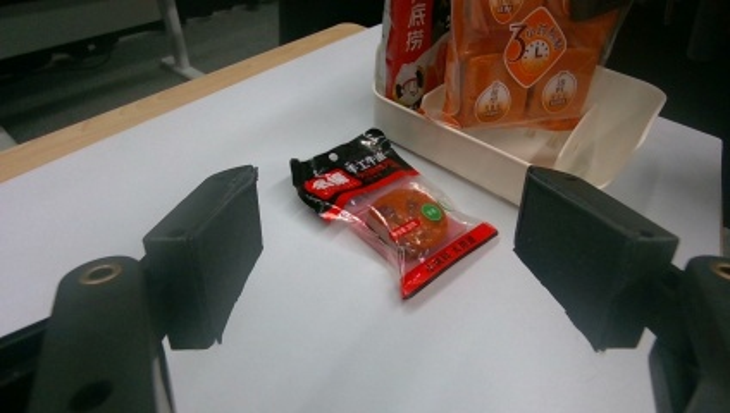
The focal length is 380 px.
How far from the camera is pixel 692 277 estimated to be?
6.5 cm

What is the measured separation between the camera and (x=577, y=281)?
0.277 ft

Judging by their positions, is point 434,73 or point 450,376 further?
point 434,73

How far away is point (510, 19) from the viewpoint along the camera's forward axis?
301 millimetres

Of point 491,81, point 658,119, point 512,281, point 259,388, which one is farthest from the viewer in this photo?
point 658,119

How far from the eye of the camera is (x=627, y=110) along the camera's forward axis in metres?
0.350

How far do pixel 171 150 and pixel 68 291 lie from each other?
32.2 cm

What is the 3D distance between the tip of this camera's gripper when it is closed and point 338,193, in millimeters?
196

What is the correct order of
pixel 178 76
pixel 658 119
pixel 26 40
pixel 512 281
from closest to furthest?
1. pixel 512 281
2. pixel 658 119
3. pixel 26 40
4. pixel 178 76

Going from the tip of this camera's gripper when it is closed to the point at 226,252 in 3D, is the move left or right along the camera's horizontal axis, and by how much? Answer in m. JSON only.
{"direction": "left", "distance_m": 0.036}

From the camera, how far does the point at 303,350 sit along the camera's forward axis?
0.744ft

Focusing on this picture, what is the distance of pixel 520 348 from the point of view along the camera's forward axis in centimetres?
24.1

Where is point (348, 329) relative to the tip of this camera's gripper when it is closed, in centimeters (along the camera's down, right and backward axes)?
(8.3, -1.5, -13.2)

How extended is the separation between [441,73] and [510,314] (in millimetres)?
239

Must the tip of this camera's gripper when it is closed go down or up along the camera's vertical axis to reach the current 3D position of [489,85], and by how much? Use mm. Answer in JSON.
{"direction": "up", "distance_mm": 101}

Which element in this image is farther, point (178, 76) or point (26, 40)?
point (178, 76)

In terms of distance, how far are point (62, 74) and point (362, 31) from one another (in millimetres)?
1729

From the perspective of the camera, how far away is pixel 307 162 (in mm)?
329

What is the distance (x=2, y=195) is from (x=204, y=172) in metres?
0.148

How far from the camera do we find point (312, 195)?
0.301 meters

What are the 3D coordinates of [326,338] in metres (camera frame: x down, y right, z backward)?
(0.082, -0.024, -0.234)

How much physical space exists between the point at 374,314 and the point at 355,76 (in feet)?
1.124

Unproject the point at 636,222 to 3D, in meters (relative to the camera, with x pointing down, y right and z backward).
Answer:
(0.003, 0.054, -0.074)

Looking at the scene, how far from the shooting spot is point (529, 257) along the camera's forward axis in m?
0.100

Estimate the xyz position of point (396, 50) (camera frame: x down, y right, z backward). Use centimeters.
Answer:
(-13.7, 2.8, -32.6)

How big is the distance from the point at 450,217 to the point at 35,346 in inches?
10.59

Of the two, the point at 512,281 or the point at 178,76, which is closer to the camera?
the point at 512,281
